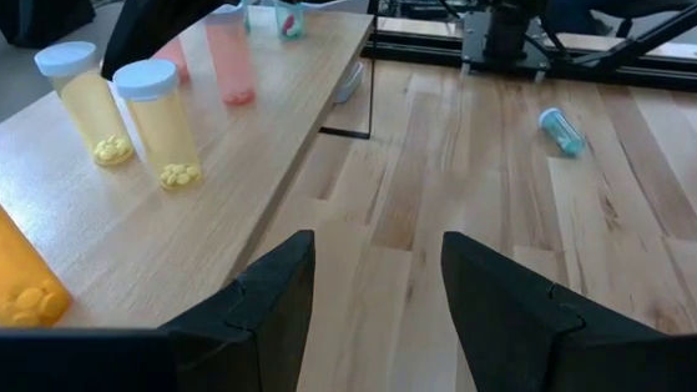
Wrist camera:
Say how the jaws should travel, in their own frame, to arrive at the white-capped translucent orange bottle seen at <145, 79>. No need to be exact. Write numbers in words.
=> Left ten centimetres, up four centimetres and forward eight centimetres
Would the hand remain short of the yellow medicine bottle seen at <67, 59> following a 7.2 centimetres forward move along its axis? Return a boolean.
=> True
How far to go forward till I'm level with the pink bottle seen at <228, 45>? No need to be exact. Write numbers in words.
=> Sixteen centimetres
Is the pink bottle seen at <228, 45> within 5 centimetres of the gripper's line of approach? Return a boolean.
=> False
